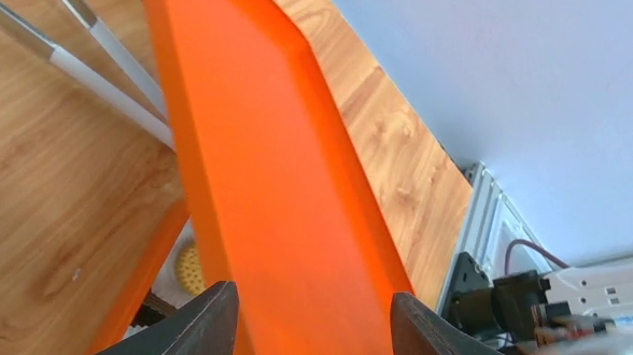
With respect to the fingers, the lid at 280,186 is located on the left.
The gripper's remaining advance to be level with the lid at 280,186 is 5 inches.
